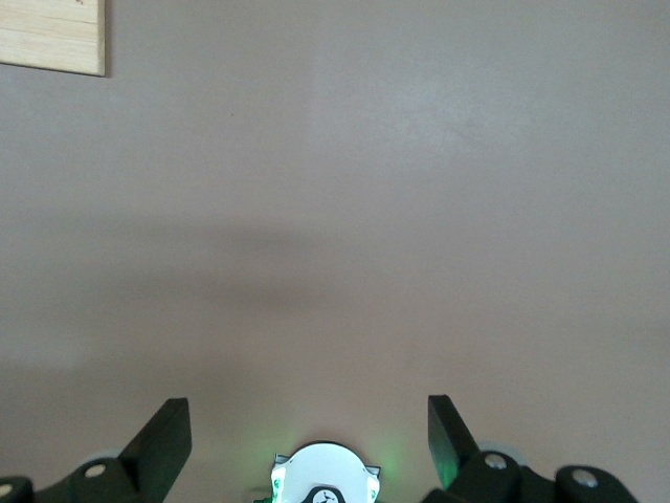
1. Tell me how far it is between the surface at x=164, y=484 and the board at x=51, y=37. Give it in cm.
65.8
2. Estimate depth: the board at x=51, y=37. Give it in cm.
55.3
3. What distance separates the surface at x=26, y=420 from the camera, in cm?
70.8
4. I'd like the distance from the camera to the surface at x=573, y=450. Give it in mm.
696
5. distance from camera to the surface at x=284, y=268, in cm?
63.6
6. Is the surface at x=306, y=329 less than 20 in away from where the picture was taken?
No
